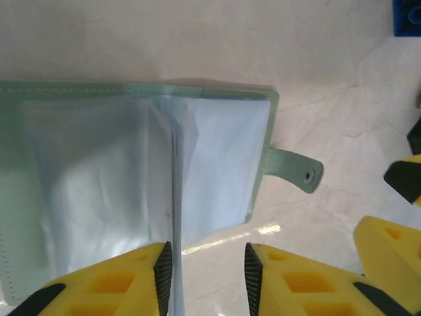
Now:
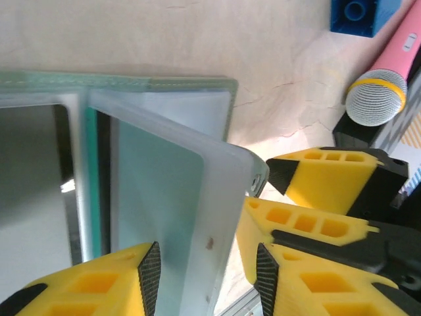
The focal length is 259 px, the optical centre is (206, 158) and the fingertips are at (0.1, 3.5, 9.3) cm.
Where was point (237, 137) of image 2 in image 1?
[301, 133]
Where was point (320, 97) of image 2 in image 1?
[389, 100]
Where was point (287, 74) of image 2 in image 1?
[350, 78]
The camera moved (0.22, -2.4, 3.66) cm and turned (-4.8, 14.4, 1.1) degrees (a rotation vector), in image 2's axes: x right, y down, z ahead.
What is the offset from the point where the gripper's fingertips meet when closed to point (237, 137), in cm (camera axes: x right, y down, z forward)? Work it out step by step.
Same point in image 1: (301, 133)
Lens distortion: small
Without the rotation = (301, 133) rotated by (4.8, -14.4, -1.1) degrees = (232, 112)
Disparity in y = 112 - 137 = -25 px
Pixels from centre = 112 - 158 = -46 px
Depth = (focal length × move down - pixels from centre × move ahead) / disparity = (259 × (-2.4) - (-46) × 3.66) / (-25) = (-621.6 - (-168.36)) / (-25) = -453.24 / (-25) = 18.1 cm
Right of the camera = (x - centre x) × depth / focal length = (237 - 206) × 18.1 / 259 = 2.2 cm
Down from the camera = (y - centre y) × depth / focal length = (137 - 158) × 18.1 / 259 = -1.5 cm
Offset = (right, down, depth) - fingertips = (2.2, -1.5, 18.1) - (0.1, 3.5, 9.3) = (2.1, -5.0, 8.8) cm
Between the fingers? no
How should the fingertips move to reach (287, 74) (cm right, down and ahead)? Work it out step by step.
Same point in image 1: (350, 78)
Lens distortion: small, but there's too little parallax to triangulate reliably
Depth ≈ 18.3 cm
Right of the camera = (x - centre x) × depth / focal length = (287 - 206) × 18.3 / 259 = 5.7 cm
Down from the camera = (y - centre y) × depth / focal length = (74 - 158) × 18.3 / 259 = -5.9 cm
Offset = (right, down, depth) - fingertips = (5.7, -5.9, 18.3) - (0.1, 3.5, 9.3) = (5.6, -9.4, 9.0) cm
Between the fingers? no
